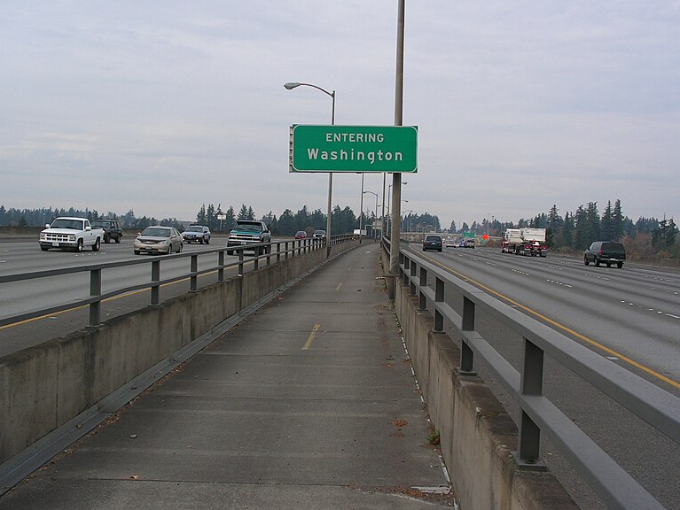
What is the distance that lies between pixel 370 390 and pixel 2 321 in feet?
16.3

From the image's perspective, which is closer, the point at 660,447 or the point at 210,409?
the point at 660,447

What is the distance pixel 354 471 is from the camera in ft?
21.2

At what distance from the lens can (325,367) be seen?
11.1 metres

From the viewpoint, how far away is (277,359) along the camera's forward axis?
11629mm

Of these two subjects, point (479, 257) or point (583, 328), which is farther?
point (479, 257)

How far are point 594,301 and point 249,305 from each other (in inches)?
435

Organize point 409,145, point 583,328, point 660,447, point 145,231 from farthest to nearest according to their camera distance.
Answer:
point 145,231 > point 409,145 > point 583,328 > point 660,447

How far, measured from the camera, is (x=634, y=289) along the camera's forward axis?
29.4 m

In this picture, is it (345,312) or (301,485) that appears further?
(345,312)

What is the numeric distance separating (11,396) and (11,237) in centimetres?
5325

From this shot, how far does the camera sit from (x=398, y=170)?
80.3 ft

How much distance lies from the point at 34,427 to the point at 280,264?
18.6 meters

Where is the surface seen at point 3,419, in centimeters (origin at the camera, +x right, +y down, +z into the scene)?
(-267, 130, 583)

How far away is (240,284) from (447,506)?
39.3 ft

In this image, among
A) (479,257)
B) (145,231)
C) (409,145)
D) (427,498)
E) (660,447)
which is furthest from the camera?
(479,257)

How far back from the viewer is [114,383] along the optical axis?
28.0 feet

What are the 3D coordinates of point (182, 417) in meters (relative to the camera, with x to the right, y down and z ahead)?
(-1.72, 1.78, 8.05)

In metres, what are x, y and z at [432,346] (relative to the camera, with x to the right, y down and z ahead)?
(1.01, 1.00, 8.08)

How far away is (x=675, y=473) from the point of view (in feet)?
20.2

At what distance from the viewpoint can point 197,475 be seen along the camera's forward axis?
625 cm

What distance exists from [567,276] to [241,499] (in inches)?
1321

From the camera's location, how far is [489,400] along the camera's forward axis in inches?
205
